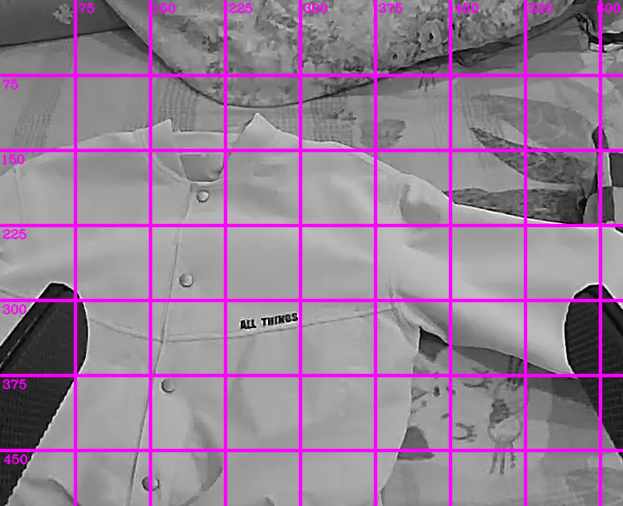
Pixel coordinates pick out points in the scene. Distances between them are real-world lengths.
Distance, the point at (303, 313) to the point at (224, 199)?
7.5 inches
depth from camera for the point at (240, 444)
21.4 inches
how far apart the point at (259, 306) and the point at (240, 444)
6.8 inches
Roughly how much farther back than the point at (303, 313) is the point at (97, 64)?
9.1 inches
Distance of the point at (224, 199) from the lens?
29.4 inches
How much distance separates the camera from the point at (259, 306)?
26.1 inches
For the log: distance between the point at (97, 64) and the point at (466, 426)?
29.7 inches
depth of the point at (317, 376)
23.6 inches
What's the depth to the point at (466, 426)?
23.8 inches
